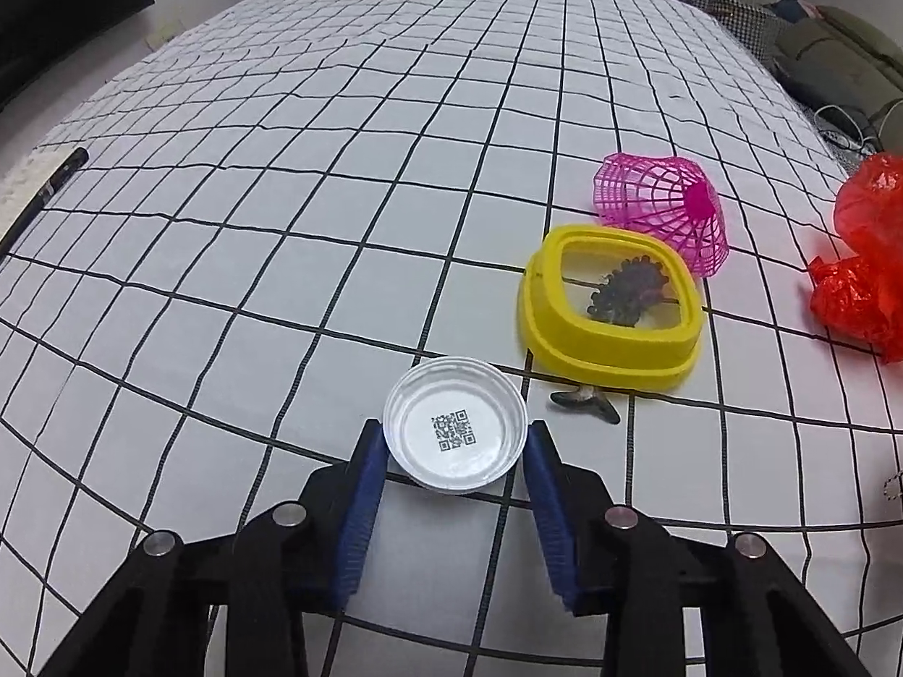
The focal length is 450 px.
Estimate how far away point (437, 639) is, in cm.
10.1
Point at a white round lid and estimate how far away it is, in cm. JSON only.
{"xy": [453, 416], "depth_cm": 13.0}
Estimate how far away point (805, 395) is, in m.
0.147
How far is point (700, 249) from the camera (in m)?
0.189
